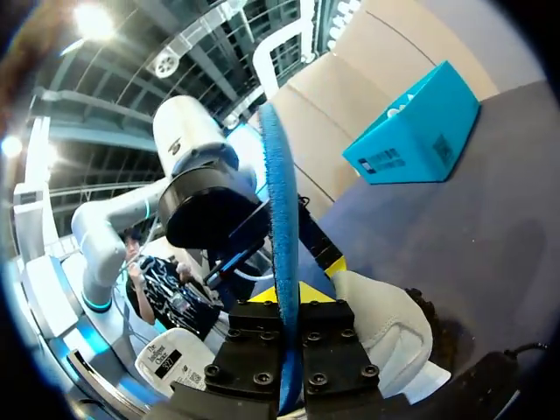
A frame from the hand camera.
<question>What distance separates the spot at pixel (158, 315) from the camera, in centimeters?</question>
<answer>That's 87.8 cm.</answer>
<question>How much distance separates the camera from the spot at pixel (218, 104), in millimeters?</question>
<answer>Maybe 4470 mm.</answer>
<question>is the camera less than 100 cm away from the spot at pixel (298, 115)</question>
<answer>No.</answer>
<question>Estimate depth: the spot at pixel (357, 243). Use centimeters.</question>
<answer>The depth is 36.6 cm.</answer>
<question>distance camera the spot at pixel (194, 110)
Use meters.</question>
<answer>Its depth is about 0.205 m.</answer>
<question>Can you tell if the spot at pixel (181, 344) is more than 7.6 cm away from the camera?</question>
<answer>Yes.</answer>
